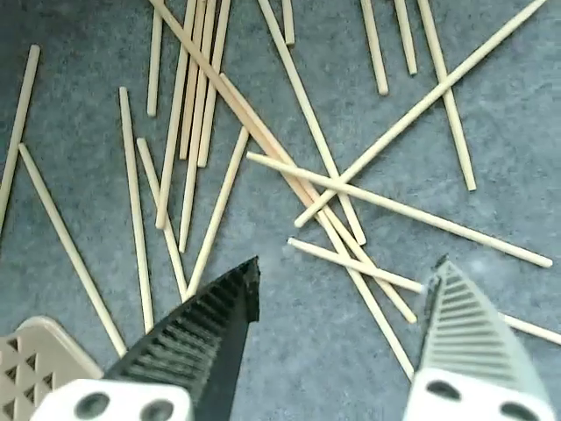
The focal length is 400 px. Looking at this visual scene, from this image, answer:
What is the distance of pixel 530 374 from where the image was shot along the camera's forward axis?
7.4 cm

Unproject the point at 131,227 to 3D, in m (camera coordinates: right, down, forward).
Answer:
(-0.089, 0.014, 0.251)

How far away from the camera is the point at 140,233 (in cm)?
24.5

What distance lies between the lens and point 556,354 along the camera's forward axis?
0.245 meters

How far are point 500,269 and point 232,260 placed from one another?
160 millimetres

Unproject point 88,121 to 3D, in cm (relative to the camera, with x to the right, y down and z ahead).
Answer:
(-11.2, -5.1, 24.3)

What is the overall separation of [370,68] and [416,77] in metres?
0.027

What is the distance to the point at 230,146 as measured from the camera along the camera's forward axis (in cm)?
23.9

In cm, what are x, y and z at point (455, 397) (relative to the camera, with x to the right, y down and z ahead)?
(3.3, 3.5, 7.2)

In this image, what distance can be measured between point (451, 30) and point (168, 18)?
0.159 m

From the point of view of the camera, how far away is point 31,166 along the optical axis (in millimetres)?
241

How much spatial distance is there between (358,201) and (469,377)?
0.545ft

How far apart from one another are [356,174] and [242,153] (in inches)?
2.71

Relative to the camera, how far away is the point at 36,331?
0.797 ft

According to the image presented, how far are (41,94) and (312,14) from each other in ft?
0.548

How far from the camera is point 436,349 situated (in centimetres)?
8.5

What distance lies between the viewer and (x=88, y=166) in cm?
24.8

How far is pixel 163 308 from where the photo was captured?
25.2 centimetres
